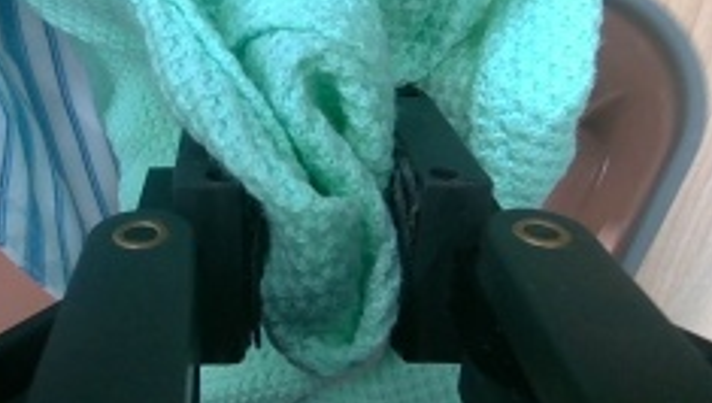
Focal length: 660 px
mint-green waffle-weave cloth in frame: yes
the spot at pixel (701, 240) z distance from camera: 10 inches
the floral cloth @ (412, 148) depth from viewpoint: not in the image
